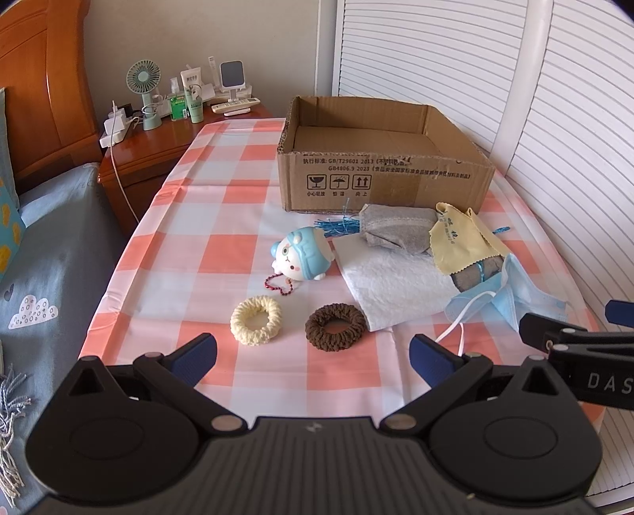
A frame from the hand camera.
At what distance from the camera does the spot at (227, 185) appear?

The scene depth at the spot at (227, 185) is 38.0 centimeters.

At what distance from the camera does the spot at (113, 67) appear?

The spot at (113, 67) appears at a camera distance of 62.8 centimeters.

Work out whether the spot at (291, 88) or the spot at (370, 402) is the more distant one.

Seen from the camera, of the spot at (291, 88) and the spot at (370, 402) the further one is the spot at (291, 88).

